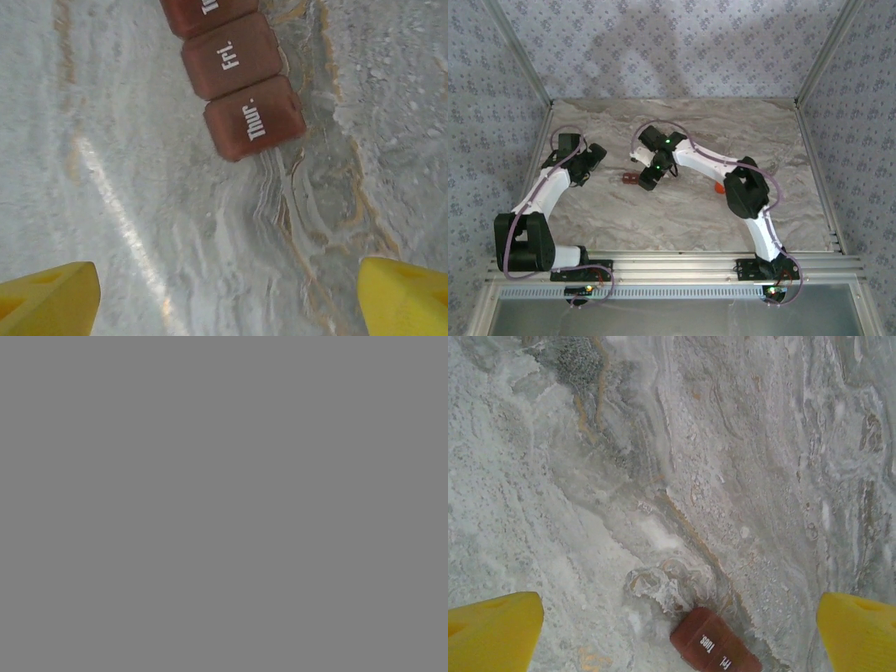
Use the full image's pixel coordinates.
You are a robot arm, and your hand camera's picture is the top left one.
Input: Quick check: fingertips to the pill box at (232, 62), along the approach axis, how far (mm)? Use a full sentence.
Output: Looking down the gripper's axis, the fingertips are behind the pill box at (232, 62) by 73 mm.
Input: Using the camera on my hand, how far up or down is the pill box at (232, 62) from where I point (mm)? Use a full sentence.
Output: According to the wrist camera, the pill box at (232, 62) sits relative to the claw's center line at 46 mm up.
